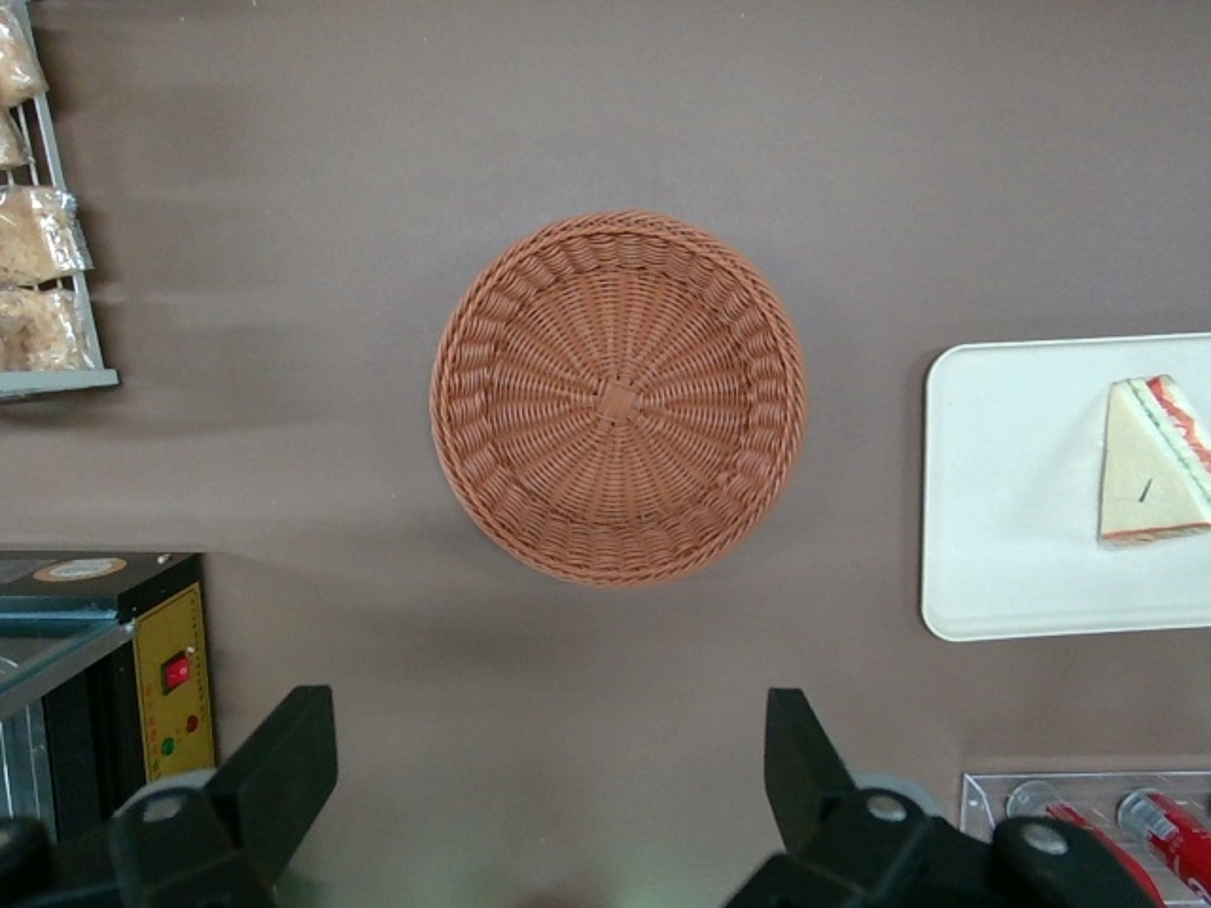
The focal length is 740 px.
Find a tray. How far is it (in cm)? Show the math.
Pixel: (1003, 492)
Edges: (1066, 341), (1066, 632)
Span in pixels = 632 - 341 = 291 px
Physical span ≈ 26.4 cm
Distance from the camera = focal length × physical span / span in pixels = 740 × 26.4 / 291 = 67.1 cm
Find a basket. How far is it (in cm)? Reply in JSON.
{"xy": [619, 394], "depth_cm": 61.7}
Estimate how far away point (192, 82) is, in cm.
58.6
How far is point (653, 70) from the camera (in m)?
0.590
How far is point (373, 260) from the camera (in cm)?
60.9
